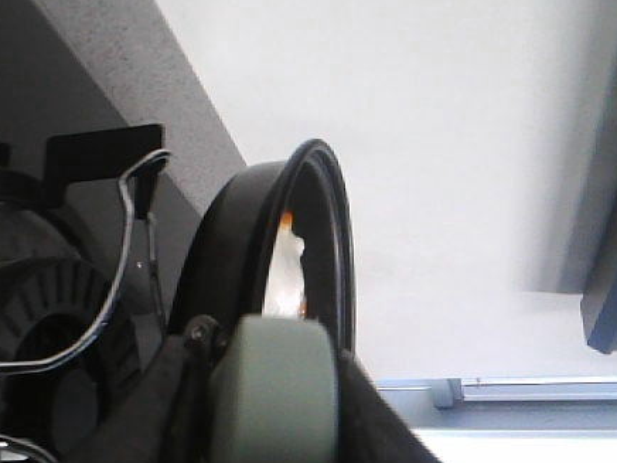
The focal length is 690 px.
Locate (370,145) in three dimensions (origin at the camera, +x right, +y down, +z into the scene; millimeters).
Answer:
(50, -70, 568)

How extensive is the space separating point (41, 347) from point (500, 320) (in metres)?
0.771

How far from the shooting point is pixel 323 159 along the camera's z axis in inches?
9.99

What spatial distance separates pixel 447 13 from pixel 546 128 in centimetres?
15.2

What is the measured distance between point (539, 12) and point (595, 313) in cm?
42.5

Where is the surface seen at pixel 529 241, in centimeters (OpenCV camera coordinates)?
(22.0, 1.0, 71.2)

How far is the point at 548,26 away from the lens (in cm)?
43.5

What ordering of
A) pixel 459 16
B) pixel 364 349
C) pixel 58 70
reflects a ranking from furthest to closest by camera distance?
pixel 364 349 → pixel 459 16 → pixel 58 70

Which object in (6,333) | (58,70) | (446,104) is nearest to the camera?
(6,333)

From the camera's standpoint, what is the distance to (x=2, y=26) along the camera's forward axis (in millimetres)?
282

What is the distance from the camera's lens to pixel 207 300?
170mm

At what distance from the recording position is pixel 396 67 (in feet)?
1.564

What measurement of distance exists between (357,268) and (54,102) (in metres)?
0.528

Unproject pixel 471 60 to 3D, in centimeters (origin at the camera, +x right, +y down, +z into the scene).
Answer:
(10.7, -11.3, 46.7)

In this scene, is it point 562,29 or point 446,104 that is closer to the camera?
point 562,29

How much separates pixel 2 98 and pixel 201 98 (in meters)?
0.240

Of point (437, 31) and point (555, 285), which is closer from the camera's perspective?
point (437, 31)

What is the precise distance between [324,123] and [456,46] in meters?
0.126

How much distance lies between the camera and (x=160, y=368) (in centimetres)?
10.7

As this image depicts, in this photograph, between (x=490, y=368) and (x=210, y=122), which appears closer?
(x=210, y=122)

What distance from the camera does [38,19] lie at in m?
0.310

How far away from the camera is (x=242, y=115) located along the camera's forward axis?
538mm

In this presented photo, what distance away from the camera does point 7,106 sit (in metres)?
0.280
